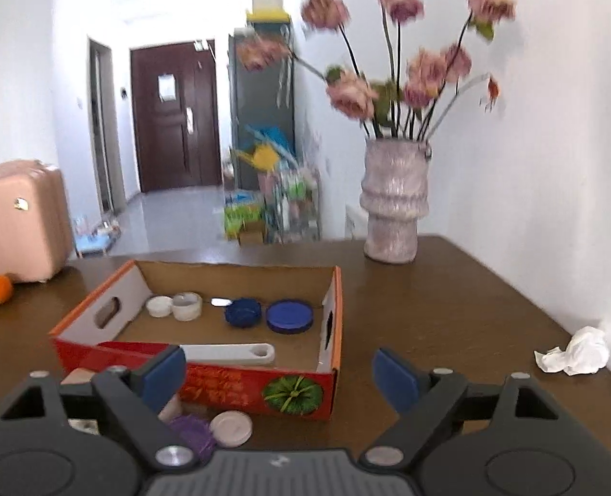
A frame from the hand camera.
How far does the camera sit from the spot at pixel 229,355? approx. 15.4 in
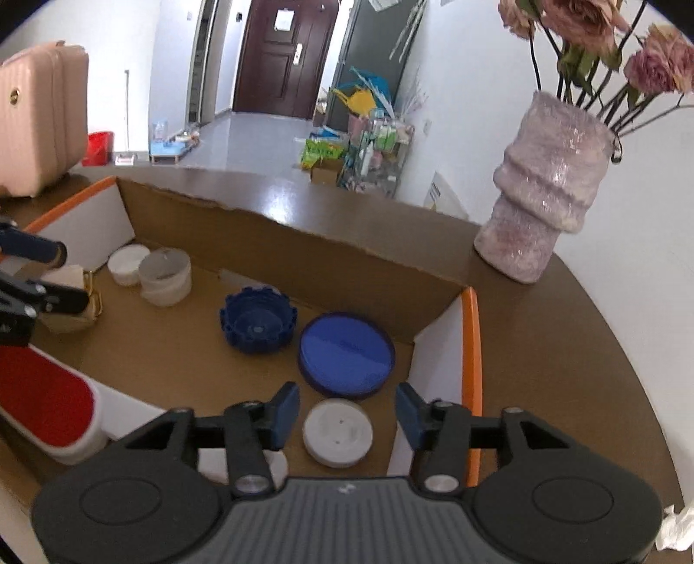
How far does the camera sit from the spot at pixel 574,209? approx. 12.0 in
